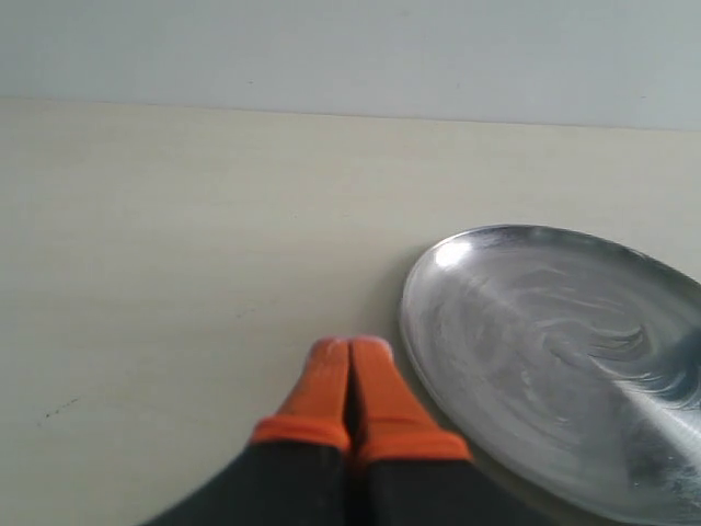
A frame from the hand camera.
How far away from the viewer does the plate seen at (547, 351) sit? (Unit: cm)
36.2cm
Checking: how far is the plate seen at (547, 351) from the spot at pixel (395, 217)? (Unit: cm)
17.9cm
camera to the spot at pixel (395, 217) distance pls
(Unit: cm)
48.5cm
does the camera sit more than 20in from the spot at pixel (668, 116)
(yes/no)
yes
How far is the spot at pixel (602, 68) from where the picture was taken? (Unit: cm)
65.8cm
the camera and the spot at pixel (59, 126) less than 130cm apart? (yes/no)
yes
